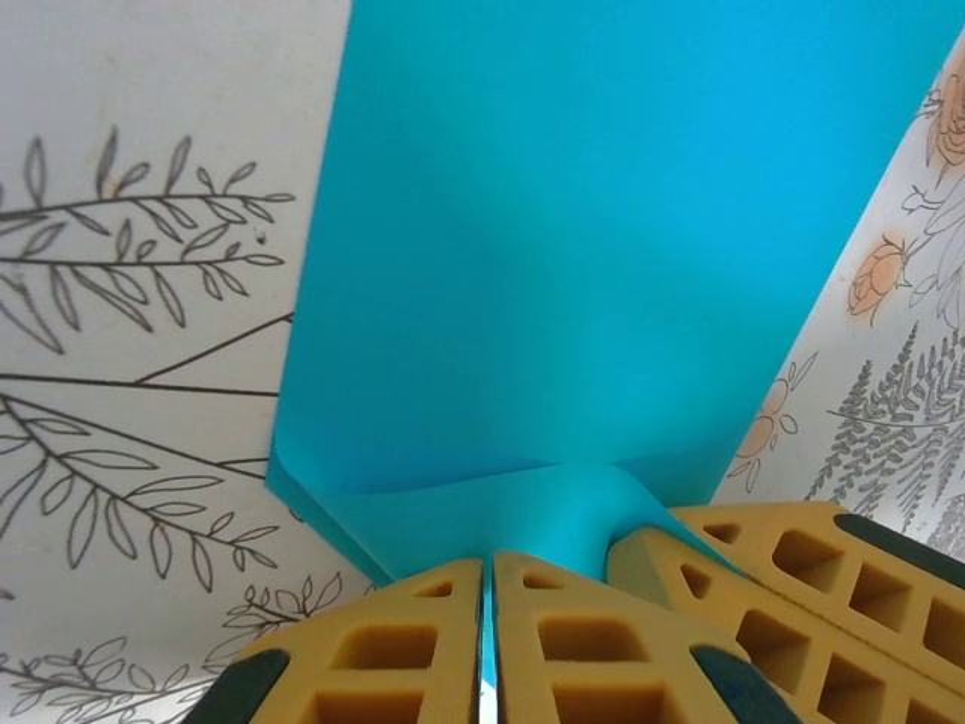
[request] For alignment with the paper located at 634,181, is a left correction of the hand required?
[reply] no
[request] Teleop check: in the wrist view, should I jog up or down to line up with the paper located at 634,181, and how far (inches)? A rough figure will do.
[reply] It's 2 inches up.
